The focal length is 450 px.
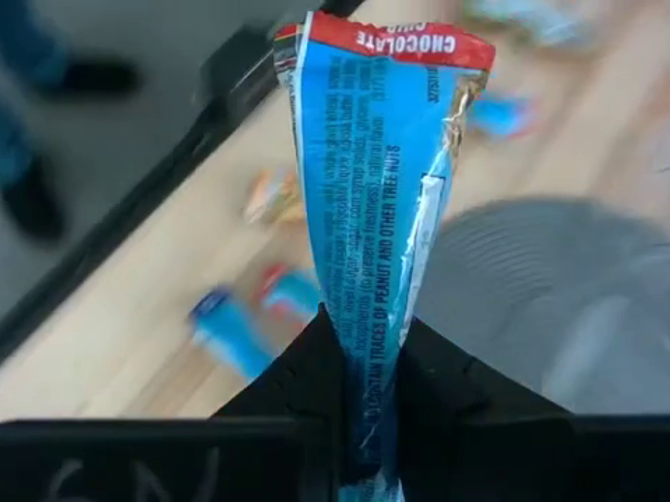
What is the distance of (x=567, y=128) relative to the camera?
369 mm

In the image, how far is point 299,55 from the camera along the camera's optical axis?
0.08m

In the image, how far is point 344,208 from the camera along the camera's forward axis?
0.08 metres

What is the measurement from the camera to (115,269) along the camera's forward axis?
282mm

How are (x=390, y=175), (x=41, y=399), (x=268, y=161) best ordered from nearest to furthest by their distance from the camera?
(x=390, y=175), (x=41, y=399), (x=268, y=161)

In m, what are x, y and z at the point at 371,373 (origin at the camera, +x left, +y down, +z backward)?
(-0.006, 0.021, -0.078)

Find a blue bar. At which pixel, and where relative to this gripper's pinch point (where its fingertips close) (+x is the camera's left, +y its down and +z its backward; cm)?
(378, 168), offset (0.1, -3.1, 3.5)

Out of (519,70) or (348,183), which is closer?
(348,183)

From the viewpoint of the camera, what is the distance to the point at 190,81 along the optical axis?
937 millimetres

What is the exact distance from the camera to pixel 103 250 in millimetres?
282

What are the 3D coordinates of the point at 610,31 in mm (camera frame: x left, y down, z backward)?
(-242, -193, -398)

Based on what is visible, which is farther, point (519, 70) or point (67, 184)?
point (67, 184)

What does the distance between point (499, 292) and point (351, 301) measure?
10.86 inches

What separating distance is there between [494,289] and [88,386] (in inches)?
10.74

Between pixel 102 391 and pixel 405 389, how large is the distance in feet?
0.81

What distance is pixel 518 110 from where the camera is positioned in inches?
14.15

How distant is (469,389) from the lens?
0.07 metres

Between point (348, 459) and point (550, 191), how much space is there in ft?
1.08
